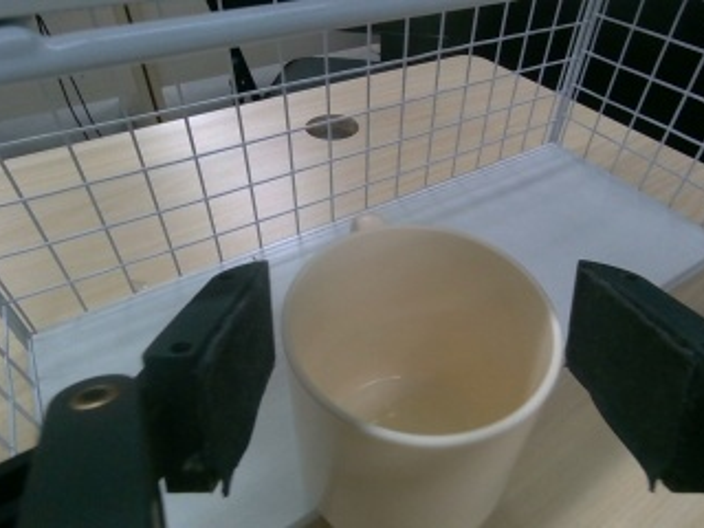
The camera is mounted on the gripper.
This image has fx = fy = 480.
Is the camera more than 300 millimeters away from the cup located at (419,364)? No
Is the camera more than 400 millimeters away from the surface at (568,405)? No
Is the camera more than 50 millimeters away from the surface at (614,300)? Yes
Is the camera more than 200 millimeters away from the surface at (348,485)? No
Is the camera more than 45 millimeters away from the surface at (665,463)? Yes
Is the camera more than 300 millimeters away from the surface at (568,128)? Yes
